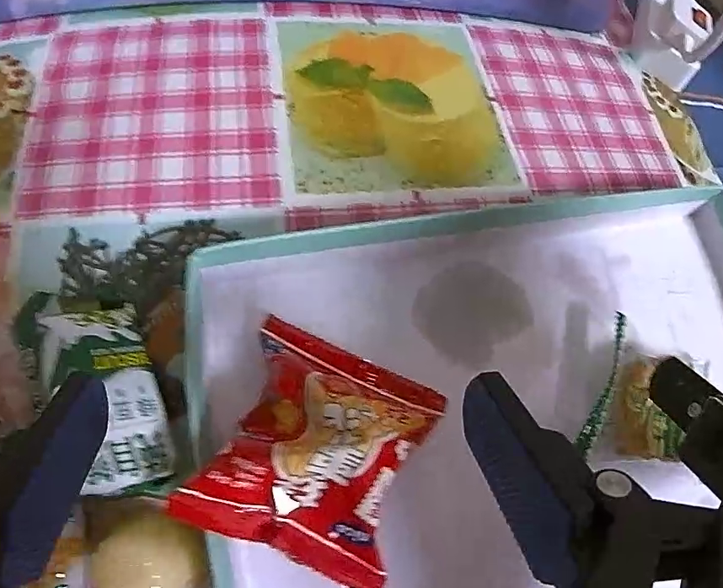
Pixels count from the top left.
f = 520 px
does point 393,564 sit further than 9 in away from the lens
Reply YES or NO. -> NO
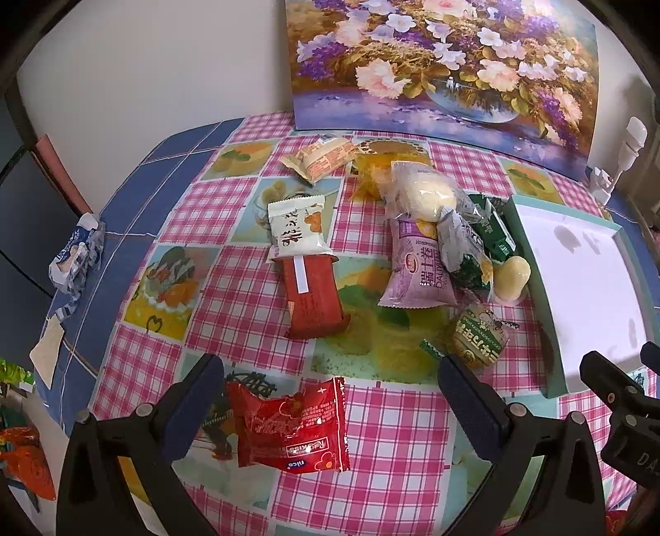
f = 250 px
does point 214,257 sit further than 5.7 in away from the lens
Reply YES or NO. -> YES
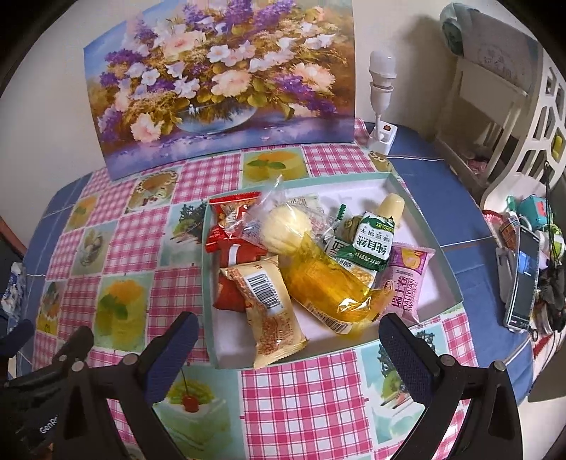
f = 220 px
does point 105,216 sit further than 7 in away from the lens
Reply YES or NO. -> YES
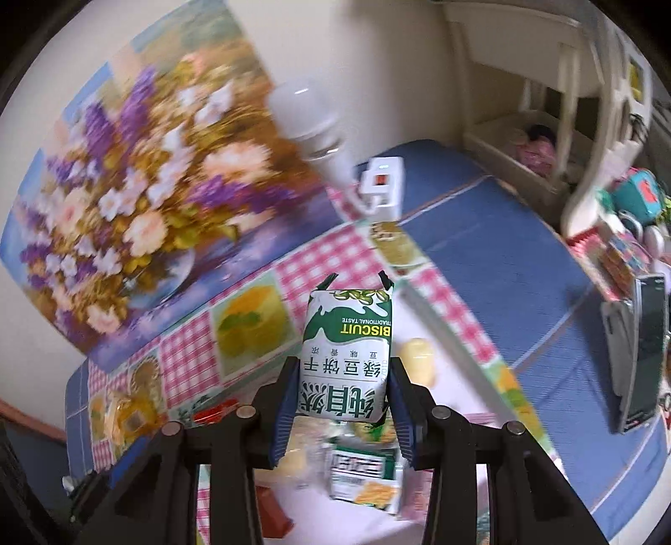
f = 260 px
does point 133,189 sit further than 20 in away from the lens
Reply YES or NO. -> NO
